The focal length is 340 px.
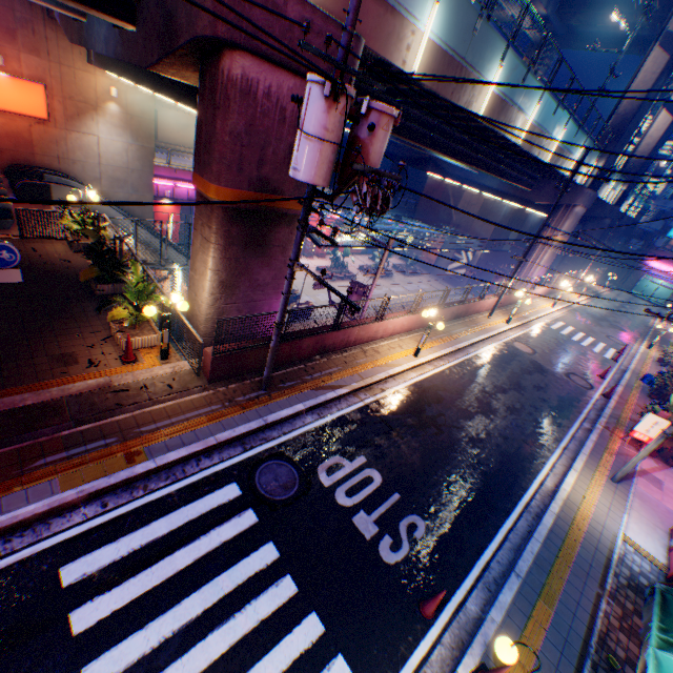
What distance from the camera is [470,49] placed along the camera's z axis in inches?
481

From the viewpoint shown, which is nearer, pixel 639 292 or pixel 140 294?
pixel 140 294

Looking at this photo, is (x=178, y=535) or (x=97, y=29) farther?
(x=97, y=29)

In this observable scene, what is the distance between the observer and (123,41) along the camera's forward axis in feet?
31.8

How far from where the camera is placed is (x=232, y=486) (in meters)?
7.64

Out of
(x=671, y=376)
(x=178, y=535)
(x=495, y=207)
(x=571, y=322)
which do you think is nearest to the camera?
(x=178, y=535)

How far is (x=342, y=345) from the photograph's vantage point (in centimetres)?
1328

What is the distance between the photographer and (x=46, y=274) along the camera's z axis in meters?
11.6

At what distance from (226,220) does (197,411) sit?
5.17 metres

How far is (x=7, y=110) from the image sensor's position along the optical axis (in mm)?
16688

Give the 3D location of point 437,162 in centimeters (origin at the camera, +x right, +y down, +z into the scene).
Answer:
(1096, -1880, 3634)

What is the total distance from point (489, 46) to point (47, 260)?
18362mm

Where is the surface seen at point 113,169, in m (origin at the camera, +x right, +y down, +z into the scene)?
(-13.83, -10.32, 20.83)

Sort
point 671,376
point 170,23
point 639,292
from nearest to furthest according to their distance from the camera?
1. point 170,23
2. point 671,376
3. point 639,292

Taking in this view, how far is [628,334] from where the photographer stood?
2973 centimetres

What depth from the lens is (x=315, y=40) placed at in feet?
25.9

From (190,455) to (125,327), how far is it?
4.61 meters

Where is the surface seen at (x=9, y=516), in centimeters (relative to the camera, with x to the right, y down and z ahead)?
(-563, 311, 580)

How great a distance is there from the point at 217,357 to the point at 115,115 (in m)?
19.3

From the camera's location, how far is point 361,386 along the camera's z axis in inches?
465

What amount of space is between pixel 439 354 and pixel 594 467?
6.83 metres

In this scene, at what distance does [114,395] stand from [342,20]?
11.3 meters

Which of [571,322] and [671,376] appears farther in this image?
[571,322]
